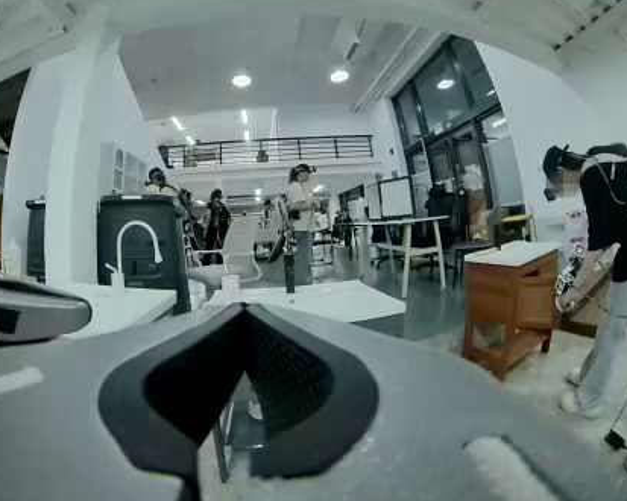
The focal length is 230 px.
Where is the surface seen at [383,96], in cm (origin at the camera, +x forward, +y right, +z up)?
(580.5, 225.3, 423.0)

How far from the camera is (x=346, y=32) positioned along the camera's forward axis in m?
3.851

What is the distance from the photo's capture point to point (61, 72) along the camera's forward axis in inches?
30.56

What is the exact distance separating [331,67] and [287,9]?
17.079 feet

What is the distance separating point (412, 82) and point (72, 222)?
7.300 meters

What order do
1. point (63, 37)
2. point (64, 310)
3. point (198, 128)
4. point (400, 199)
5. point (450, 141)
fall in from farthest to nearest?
point (198, 128) > point (450, 141) > point (400, 199) > point (63, 37) > point (64, 310)

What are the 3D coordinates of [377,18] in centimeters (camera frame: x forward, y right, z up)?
(128.3, 64.3, 171.8)

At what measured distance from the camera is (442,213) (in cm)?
292.4

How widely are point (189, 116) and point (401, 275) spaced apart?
6.931 meters

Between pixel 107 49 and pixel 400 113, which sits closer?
pixel 107 49

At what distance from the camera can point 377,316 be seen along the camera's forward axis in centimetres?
79.9

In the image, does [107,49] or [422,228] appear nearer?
[107,49]

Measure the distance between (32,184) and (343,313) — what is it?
2.313m

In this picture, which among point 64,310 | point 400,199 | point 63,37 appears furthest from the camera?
point 400,199

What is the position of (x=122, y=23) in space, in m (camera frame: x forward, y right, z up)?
(0.732, -1.264, 1.583)

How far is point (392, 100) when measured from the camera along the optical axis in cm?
599.8

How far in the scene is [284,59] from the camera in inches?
179.32

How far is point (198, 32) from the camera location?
3.066 metres

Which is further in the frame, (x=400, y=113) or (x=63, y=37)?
(x=400, y=113)

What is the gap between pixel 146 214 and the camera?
1.170 m

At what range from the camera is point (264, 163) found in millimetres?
5939

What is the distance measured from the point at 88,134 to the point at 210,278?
4.130 ft

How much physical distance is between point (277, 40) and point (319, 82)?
2034 mm
